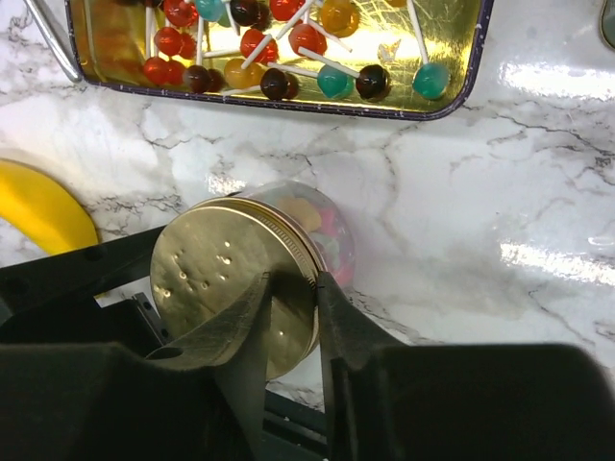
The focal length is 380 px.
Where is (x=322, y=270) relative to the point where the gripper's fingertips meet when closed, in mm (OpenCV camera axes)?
(11, -5, 1)

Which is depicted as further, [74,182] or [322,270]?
[74,182]

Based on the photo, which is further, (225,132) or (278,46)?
(225,132)

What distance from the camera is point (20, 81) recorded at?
0.26m

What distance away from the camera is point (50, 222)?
9.58 inches

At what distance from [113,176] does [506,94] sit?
0.769 ft

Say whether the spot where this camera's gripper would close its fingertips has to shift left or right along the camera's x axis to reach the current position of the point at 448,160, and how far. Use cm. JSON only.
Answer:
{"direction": "right", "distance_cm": 7.2}

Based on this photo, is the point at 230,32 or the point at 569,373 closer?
the point at 569,373

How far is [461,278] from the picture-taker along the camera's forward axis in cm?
19.1

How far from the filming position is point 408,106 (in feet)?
0.56

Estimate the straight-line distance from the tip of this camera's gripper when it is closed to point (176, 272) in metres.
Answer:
0.06

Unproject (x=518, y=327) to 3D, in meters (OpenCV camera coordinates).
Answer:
(0.105, 0.048, 0.189)

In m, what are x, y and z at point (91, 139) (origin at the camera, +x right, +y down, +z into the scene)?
(-0.145, -0.061, 0.248)

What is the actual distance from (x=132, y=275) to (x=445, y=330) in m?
0.17

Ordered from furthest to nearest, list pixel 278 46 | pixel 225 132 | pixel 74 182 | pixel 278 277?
pixel 74 182, pixel 225 132, pixel 278 46, pixel 278 277

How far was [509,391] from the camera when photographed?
3.1 cm

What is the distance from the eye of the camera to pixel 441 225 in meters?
0.19

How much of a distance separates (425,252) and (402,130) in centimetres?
6.3

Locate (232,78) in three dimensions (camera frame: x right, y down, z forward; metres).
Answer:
(-0.038, -0.075, 0.183)

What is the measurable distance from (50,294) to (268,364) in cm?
9.6

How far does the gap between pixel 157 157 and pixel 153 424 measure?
0.710ft

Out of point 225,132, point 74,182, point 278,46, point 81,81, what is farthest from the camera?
point 74,182

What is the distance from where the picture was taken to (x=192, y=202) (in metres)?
0.23

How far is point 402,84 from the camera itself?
171mm

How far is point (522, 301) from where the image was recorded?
18.5 centimetres

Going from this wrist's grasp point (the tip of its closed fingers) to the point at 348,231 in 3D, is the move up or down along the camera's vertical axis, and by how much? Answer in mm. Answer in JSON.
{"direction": "up", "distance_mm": 20}

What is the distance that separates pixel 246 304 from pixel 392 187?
11.1 centimetres
